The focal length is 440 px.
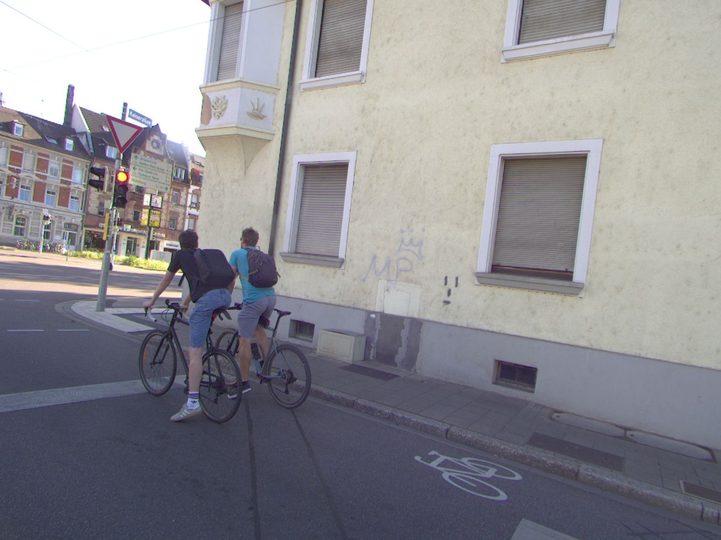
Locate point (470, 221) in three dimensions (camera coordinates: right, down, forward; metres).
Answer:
(1.72, -0.73, 6.93)

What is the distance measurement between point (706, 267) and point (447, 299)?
11.0ft

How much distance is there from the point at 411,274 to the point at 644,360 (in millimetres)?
3492

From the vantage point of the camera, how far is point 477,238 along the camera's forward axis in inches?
270

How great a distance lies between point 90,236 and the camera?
5684 cm

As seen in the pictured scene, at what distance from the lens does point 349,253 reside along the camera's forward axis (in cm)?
812

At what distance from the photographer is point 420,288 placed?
7.31 meters

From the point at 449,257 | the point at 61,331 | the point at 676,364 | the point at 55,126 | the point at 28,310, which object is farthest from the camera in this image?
the point at 55,126

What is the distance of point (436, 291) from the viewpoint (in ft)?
23.4

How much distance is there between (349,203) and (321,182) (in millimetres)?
983

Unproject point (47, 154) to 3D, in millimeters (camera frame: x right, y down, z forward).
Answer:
(-35604, -12658, 51820)

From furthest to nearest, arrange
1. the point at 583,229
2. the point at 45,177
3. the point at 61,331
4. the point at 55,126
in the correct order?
1. the point at 55,126
2. the point at 45,177
3. the point at 61,331
4. the point at 583,229

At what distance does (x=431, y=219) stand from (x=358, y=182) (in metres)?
1.65

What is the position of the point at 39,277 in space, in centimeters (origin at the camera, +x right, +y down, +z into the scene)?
(-1185, 27, 1670)

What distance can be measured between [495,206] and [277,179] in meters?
4.54

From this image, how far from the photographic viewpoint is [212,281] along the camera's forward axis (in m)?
4.26

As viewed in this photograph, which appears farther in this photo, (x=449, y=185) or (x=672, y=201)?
(x=449, y=185)

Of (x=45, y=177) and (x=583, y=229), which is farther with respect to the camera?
(x=45, y=177)

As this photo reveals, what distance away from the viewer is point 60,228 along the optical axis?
53.4 metres

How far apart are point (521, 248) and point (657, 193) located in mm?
1825

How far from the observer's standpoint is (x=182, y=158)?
69074 millimetres

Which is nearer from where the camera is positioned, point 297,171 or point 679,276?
point 679,276

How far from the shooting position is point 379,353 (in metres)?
7.53
